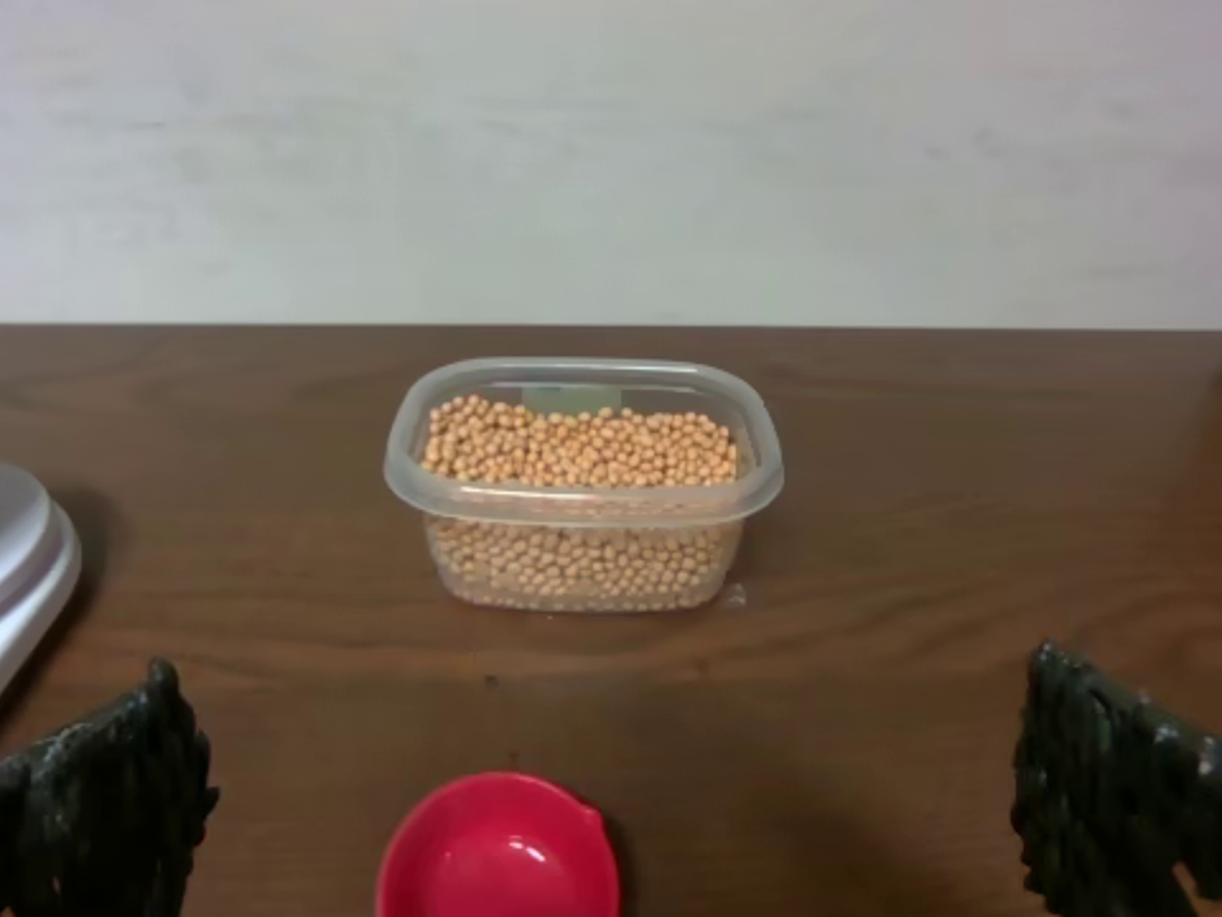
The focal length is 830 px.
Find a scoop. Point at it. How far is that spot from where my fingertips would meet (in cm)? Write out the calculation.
Where the fingertips would meet: pixel (591, 758), depth ≈ 9.5 cm
Scoop: pixel (495, 852), depth ≈ 23.9 cm
Forward = object depth − fingertip depth = 23.9 − 9.5 = 14.4 cm
Right of the fingertips ≈ -2.8 cm
Down from the fingertips ≈ 8.1 cm
Distance = √(forward² + right² + down²) = √(14.4² + (-2.8)² + 8.1²) = 16.8 cm
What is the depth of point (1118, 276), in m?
0.62
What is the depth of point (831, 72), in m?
0.53
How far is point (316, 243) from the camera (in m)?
0.56
